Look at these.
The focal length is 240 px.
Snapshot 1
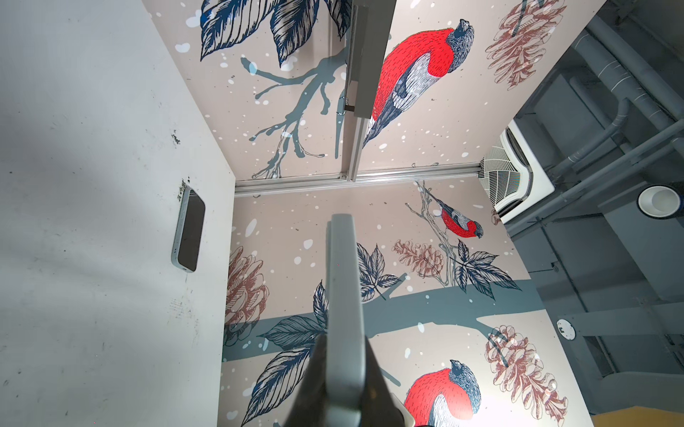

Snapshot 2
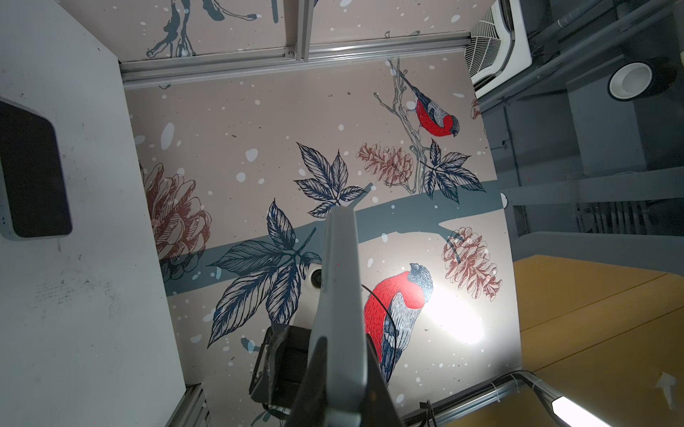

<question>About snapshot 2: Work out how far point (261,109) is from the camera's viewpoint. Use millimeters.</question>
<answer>643 mm</answer>
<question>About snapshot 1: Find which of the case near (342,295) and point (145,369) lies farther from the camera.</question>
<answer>point (145,369)</answer>
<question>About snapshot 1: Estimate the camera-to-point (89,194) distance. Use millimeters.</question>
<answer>273 mm</answer>
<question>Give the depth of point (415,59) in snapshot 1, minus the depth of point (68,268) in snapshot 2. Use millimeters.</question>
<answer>267 mm</answer>
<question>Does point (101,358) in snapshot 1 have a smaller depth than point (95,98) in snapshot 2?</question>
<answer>yes</answer>
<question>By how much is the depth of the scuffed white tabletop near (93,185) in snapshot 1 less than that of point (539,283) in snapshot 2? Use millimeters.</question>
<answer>1092 mm</answer>
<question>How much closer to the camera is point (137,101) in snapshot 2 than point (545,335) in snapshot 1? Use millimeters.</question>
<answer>110 mm</answer>
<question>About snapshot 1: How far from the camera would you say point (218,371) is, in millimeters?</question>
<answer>574 mm</answer>
